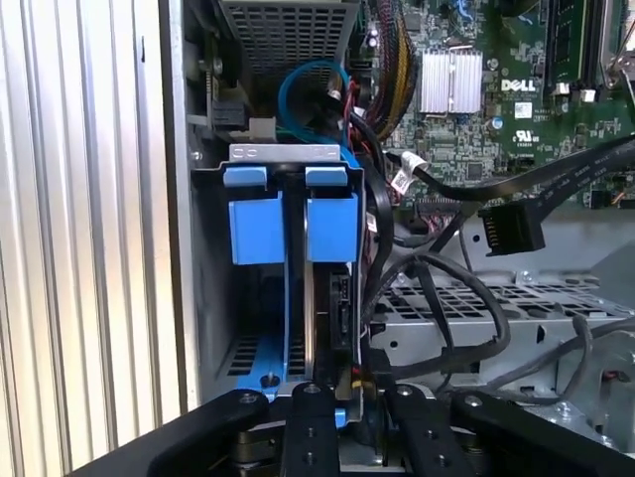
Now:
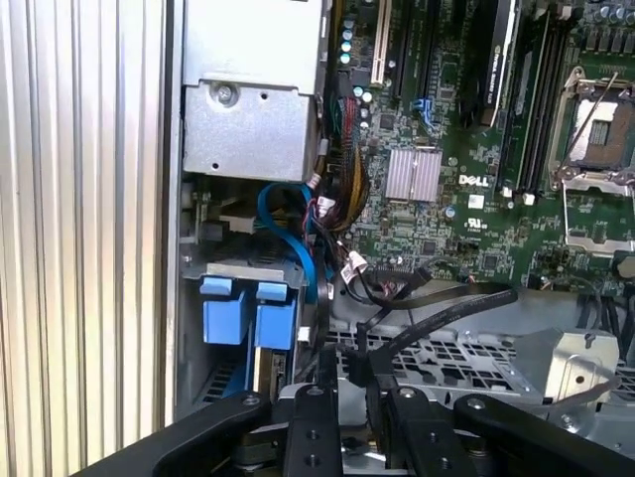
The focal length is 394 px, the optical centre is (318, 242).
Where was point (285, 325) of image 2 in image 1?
[347, 224]
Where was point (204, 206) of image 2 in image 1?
[215, 80]
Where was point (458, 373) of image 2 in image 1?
[540, 307]
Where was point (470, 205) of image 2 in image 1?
[517, 115]
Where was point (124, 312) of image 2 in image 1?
[109, 296]
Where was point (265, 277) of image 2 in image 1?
[314, 158]
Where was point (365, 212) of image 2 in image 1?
[398, 133]
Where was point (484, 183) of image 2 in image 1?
[530, 87]
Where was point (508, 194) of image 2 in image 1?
[565, 90]
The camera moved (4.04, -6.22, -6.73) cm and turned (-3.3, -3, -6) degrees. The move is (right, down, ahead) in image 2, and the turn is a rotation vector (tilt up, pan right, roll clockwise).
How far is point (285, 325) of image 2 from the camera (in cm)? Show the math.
In image 1: (347, 224)
Lens distortion: small
Without the rotation = (347, 224) rotated by (3.3, 3, 6) degrees = (371, 205)
Parallax in y = 205 - 325 = -120 px
Pixels from centre = 205 - 242 = -37 px
Depth = (focal length * move down - pixels from centre * move ahead) / parallax = (394 * (-6.22) - (-37) * (-6.73)) / (-120) = (-2450.68 - 249.01) / (-120) = -2699.69 / (-120) = 22.5 cm
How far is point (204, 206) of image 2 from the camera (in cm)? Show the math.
In image 1: (215, 80)
Lens distortion: small
Without the rotation = (215, 80) rotated by (3.3, 3, 6) degrees = (253, 46)
Parallax in y = 46 - 206 = -160 px
Pixels from centre = 46 - 242 = -196 px
Depth = (focal length * move down - pixels from centre * move ahead) / parallax = (394 * (-6.22) - (-196) * (-6.73)) / (-160) = (-2450.68 - 1319.08) / (-160) = -3769.76 / (-160) = 23.6 cm
